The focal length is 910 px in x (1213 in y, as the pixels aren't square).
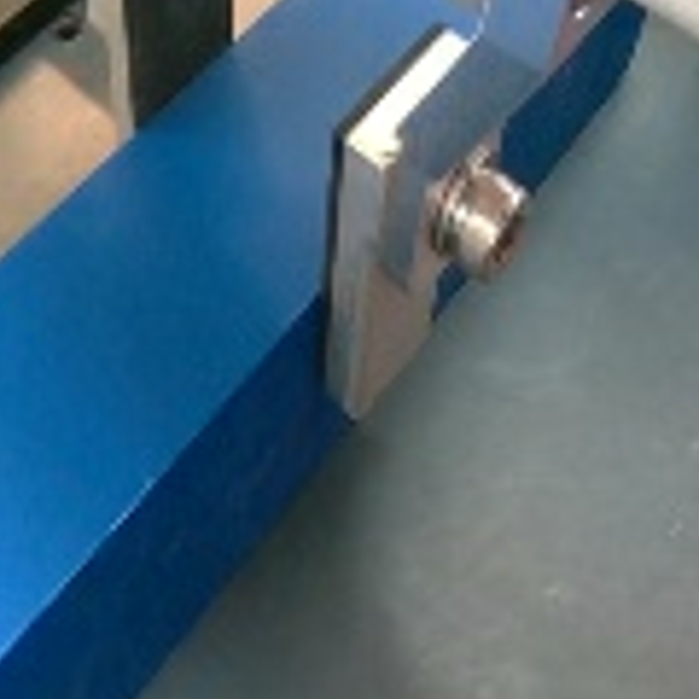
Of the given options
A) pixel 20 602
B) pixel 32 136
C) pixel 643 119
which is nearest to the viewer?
pixel 20 602

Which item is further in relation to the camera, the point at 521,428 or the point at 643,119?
the point at 643,119

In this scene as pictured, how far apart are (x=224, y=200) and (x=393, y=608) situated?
0.056 m

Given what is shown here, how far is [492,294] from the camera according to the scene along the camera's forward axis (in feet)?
0.592

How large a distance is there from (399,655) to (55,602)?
61 millimetres

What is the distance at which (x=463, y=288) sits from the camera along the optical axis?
0.180m

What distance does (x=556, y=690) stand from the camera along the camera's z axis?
144 mm

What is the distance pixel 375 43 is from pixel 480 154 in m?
0.041

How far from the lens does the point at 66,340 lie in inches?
4.62

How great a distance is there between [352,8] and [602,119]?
0.243 feet

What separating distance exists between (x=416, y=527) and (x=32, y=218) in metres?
0.088

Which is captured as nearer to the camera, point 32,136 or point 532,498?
point 532,498

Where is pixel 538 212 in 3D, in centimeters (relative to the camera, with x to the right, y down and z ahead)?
(3.7, -2.0, 19.2)

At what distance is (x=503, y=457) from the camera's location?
0.535 ft

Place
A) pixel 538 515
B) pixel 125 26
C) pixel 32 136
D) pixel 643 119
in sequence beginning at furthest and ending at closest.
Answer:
pixel 643 119
pixel 32 136
pixel 538 515
pixel 125 26

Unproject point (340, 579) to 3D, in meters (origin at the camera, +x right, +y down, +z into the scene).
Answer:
(-0.002, 0.028, 0.148)

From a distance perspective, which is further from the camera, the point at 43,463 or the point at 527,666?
the point at 527,666

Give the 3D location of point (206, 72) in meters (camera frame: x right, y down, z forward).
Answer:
(-0.023, -0.033, 0.144)

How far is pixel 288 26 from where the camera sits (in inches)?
6.00

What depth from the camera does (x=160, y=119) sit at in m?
0.139

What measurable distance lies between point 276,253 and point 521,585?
0.194 ft

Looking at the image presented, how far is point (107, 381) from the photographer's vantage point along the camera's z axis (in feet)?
0.378

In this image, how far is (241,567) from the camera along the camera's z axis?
14.7 cm
